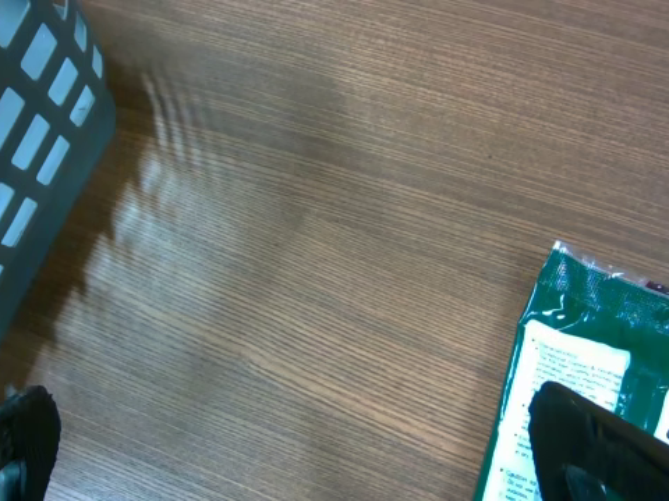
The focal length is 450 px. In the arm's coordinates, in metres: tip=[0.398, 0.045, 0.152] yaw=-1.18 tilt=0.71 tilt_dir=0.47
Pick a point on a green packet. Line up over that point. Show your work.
Green packet: pixel (618, 338)
Going straight down, the gripper lands at: (313, 385)
Error right in the image ≈ 0.161 m
Error up in the image ≈ 0.026 m
Image right, in the arm's axes = (cos(yaw), sin(yaw)) = (cos(-1.18), sin(-1.18)) = (0.381, -0.925)
Image up, in the arm's axes = (-sin(yaw), cos(yaw)) = (0.925, 0.381)
Move = error right · image right + error up · image up = 0.161 · (0.381, -0.925) + 0.026 · (0.925, 0.381) = (0.085, -0.139) m
New position = tip + move = (0.398, 0.045) + (0.085, -0.139) = (0.483, -0.094) m
Distance to move = √(0.085² + (-0.139)²) = 0.163 m
Already lined up (within 0.02 m)? 0.163 ≥ 0.02, so no
